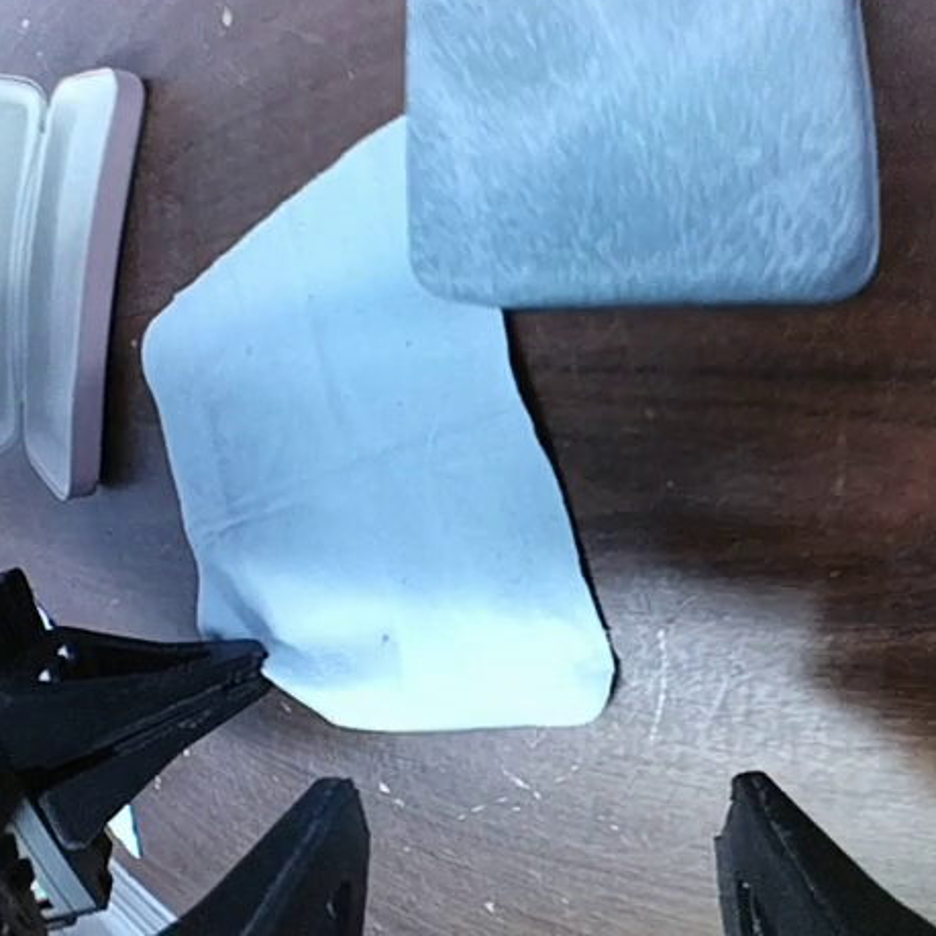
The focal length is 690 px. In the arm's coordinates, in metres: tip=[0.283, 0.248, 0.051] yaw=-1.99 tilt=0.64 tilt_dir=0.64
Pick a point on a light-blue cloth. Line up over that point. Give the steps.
Light-blue cloth: pixel (378, 523)
Spot straight below the gripper: (655, 702)
Offset right in the picture: about -0.068 m
Offset up in the picture: about 0.029 m
Picture right, in the arm's axes = (cos(yaw), sin(yaw)) = (cos(-1.99), sin(-1.99)) = (-0.407, -0.913)
Picture up, in the arm's axes = (-sin(yaw), cos(yaw)) = (0.913, -0.407)
Move = offset right * picture right + offset up * picture up = -0.068 * (-0.407, -0.913) + 0.029 * (0.913, -0.407) = (0.054, 0.050) m
Goal = tip + move = (0.283, 0.248) + (0.054, 0.050) = (0.337, 0.298) m
Distance to move = sqrt(0.054^2 + 0.050^2) = 0.074 m
Lined up before the move (within 0.02 m)? 0.074 >= 0.02, so no
